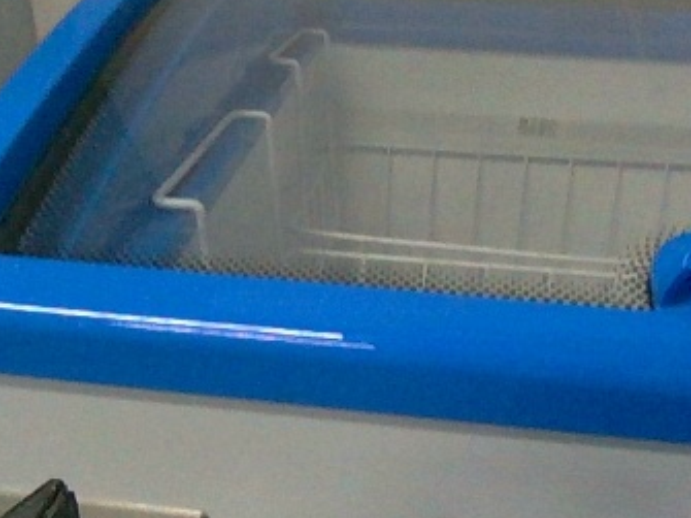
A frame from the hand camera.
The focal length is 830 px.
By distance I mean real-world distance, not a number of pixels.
need distance point (475, 471) to point (543, 428) about 0.024 metres
Tell me the distance from the camera to point (291, 372). about 0.216 metres
So how far is point (291, 372) from point (527, 327)? about 0.062 metres
Roughly how far is point (143, 308) from point (77, 415) in the actual scene? about 0.043 metres
How much distance separates the camera from point (543, 428)? about 0.214 metres
How far does point (475, 471) lie from the point of view of this shot? about 0.225 metres
How far into the scene is point (77, 415), counting from the camera? about 0.234 metres
